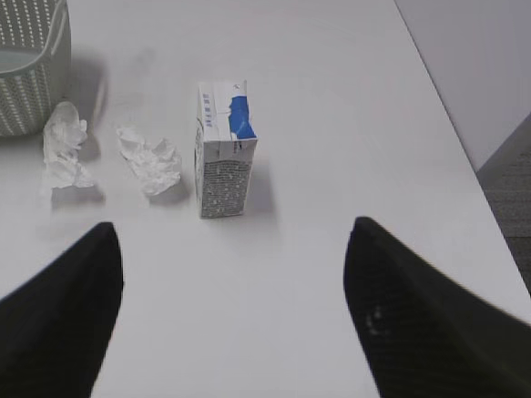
### Relative to my fingertips, how far to the side is the basket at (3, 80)? No need to be exact.
Left by 18 cm

### Suppose you drive the end effector forward by 10 cm. Would you still come up short of the milk? Write 1 for yes and 0 for no.
1

### How much farther forward along the approach axis is the crumpled tissue than the fingertips? No need to be exact.
About 26 cm

### How much further along its pointing direction must the tool tip go to reach the level of the basket? No need to be exact.
About 26 cm

### For this frame, decide whether the end effector is aligned with the milk to within 4.1 cm. Write 1 for yes and 0 for no.
0

### how much left or right till im lined up with the crumpled tissue
No need to be exact.
Left by 7 cm

